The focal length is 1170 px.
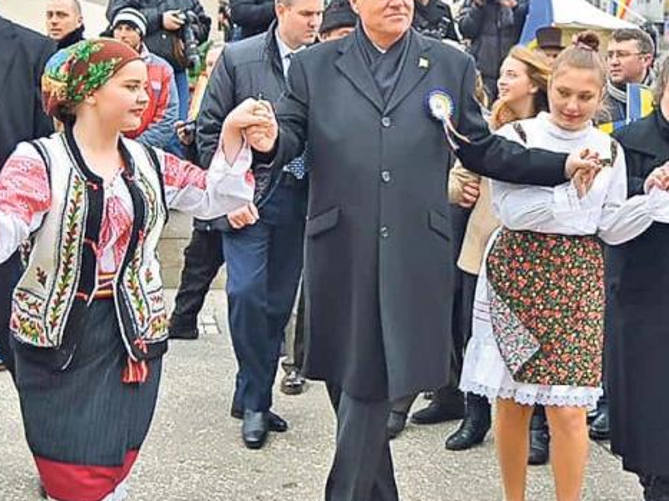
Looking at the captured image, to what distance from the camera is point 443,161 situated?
4.20m

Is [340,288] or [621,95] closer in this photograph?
[340,288]

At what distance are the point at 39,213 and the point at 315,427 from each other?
3.07 metres

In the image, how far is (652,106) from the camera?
4.91 meters

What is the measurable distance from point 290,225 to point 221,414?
103 cm

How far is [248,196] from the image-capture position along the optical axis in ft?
12.4

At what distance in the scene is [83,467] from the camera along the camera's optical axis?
3423 millimetres

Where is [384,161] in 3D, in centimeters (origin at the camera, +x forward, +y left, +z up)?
(407, -17, 31)

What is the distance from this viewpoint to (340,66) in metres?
4.19

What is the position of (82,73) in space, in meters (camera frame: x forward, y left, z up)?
(3.37, 0.72, 0.51)

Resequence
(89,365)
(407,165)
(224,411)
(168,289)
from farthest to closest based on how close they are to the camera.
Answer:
(168,289)
(224,411)
(407,165)
(89,365)

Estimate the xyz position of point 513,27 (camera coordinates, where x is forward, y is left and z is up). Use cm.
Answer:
(1036, -161, 200)

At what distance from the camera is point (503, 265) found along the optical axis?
14.8ft

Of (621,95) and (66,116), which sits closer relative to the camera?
(66,116)

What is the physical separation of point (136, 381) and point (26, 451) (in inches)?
83.6

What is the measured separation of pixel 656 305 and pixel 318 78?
1665 mm

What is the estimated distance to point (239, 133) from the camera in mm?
3702

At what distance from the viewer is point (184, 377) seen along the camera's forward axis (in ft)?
22.3

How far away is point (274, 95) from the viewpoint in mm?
5734

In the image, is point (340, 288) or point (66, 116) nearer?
point (66, 116)

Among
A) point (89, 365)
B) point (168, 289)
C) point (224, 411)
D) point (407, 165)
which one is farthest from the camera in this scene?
point (168, 289)

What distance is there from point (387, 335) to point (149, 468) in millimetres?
1745

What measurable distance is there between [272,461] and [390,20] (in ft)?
7.59
